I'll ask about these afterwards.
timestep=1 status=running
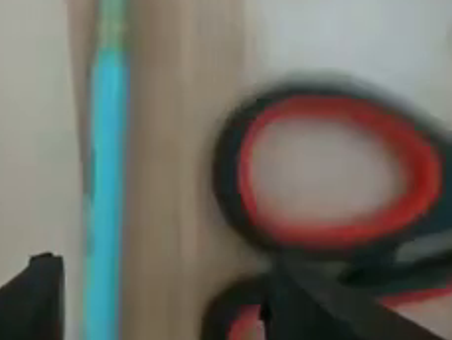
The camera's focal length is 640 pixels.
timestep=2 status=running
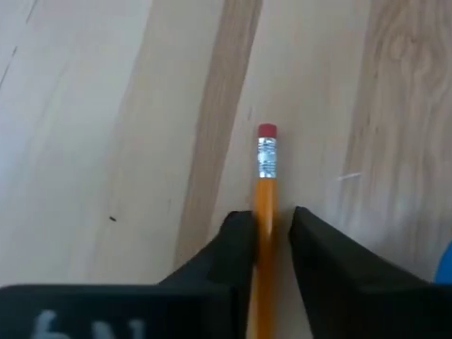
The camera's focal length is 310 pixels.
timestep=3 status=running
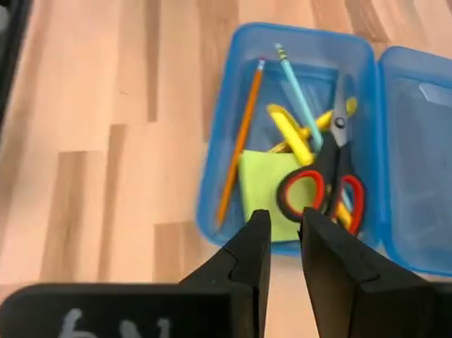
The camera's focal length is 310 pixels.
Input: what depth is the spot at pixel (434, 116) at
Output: 0.296 meters
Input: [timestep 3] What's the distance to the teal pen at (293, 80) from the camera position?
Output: 0.289 meters
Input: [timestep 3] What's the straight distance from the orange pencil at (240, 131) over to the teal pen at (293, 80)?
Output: 0.071 meters
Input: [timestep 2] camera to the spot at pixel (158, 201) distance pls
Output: 0.100 meters
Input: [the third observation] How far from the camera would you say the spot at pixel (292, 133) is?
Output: 0.269 meters
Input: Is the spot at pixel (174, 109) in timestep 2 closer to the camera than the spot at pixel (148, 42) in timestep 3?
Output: yes
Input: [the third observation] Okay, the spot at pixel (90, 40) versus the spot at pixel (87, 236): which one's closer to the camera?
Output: the spot at pixel (87, 236)
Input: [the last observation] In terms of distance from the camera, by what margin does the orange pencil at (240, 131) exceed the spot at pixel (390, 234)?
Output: 0.061 meters
